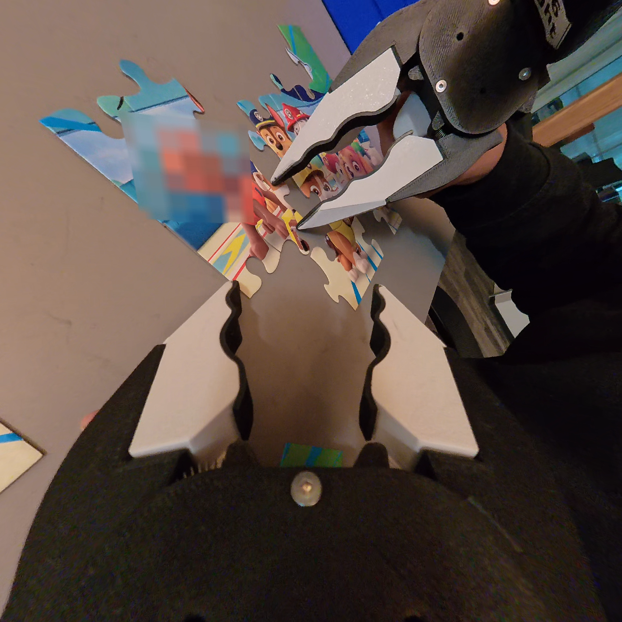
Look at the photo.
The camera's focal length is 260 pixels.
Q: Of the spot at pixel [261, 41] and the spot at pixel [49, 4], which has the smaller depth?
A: spot at pixel [49, 4]
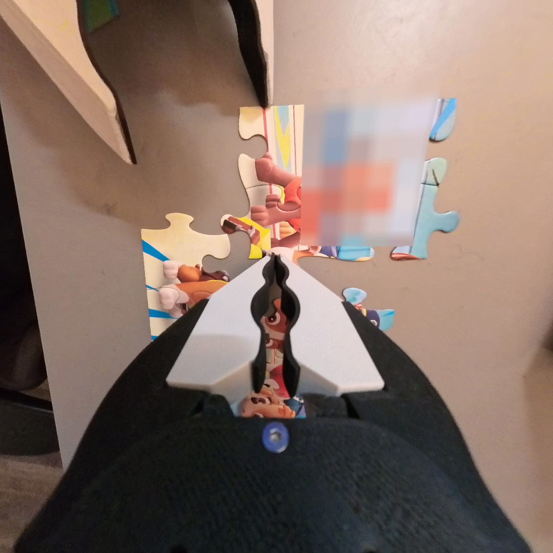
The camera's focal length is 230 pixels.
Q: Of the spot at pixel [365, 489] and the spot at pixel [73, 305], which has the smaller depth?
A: spot at pixel [365, 489]
